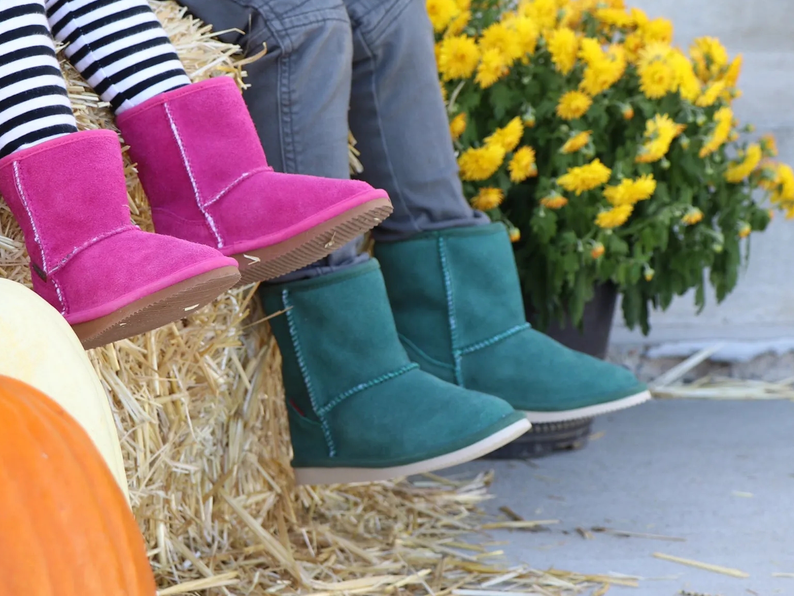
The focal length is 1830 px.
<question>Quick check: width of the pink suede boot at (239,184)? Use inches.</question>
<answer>3.2 inches</answer>
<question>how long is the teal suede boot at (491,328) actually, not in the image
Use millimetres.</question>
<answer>237 millimetres</answer>
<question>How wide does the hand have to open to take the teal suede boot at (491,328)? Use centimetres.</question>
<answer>9.8 centimetres</answer>
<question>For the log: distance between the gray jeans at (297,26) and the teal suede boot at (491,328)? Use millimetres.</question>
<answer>304 millimetres</answer>
